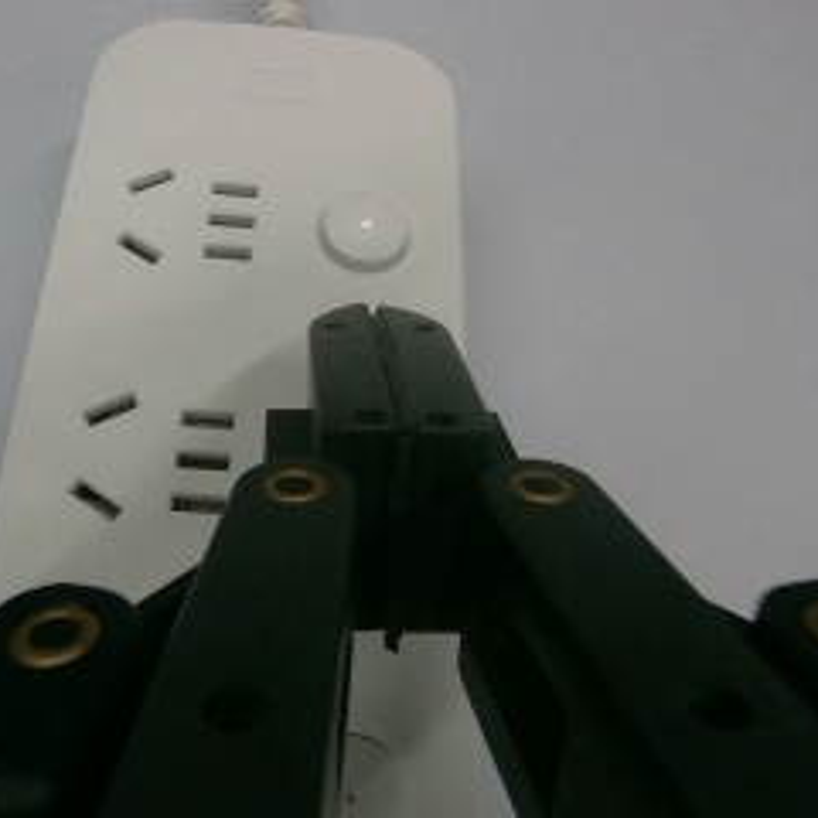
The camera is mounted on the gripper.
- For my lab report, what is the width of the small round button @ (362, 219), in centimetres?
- 1.4cm.
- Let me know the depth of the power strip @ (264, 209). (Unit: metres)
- 0.127m.
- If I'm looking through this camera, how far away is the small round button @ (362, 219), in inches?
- 4.9in.
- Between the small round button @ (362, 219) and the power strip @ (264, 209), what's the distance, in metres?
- 0.017m.
